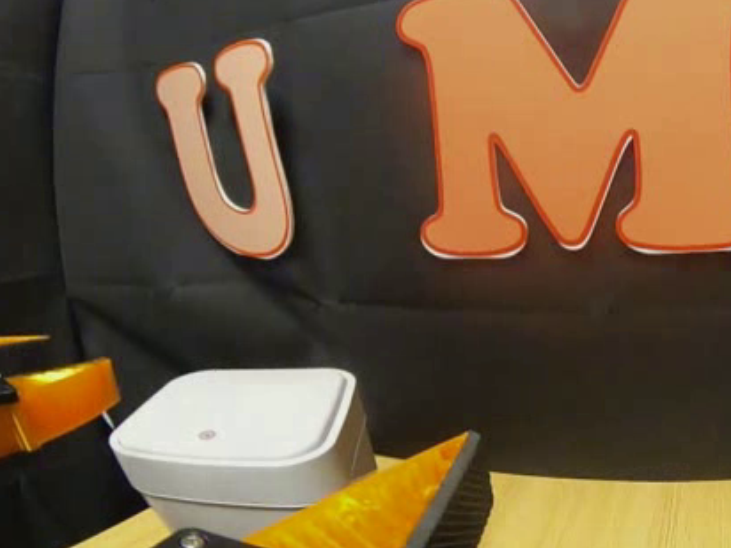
Between the bin seen at x=240, y=449 and point x=394, y=309, the one more in the foreground is the bin seen at x=240, y=449.
Point x=293, y=171 has a depth from the camera of 67.8 cm.
From the camera's viewpoint, the closer of point x=433, y=156 and point x=623, y=16 is point x=623, y=16.
